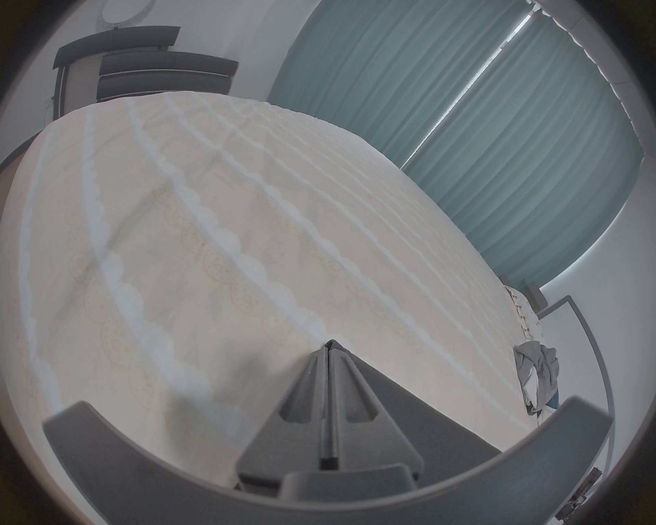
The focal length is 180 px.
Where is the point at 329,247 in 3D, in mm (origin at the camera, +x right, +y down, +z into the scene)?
(2, -14, 179)

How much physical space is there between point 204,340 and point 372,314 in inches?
5.20

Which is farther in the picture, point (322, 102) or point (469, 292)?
point (322, 102)

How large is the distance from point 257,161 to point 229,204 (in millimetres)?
103

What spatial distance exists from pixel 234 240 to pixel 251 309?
0.184 feet

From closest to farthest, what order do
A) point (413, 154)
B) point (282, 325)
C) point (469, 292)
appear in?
point (282, 325) → point (469, 292) → point (413, 154)

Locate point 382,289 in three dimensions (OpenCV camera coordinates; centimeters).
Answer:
(5.9, 2.9, 18.4)

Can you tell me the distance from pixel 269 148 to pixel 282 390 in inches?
12.13

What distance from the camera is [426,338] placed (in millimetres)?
176

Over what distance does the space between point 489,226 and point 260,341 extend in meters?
1.703

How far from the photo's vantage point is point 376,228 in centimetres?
25.9

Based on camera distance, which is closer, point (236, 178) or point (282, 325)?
point (282, 325)

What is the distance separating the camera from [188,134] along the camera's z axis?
0.167 metres

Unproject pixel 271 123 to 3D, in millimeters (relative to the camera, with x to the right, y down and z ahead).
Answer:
(-129, -320, 335)

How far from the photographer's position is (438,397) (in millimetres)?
133

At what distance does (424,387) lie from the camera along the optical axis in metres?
0.133

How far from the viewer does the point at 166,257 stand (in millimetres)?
90

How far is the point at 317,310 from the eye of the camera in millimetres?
130

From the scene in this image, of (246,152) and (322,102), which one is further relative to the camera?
(322,102)

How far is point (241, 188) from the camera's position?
0.530 ft

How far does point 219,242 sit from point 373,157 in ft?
2.673

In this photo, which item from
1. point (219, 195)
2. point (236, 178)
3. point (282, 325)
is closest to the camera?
point (282, 325)

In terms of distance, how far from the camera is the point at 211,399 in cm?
6.5
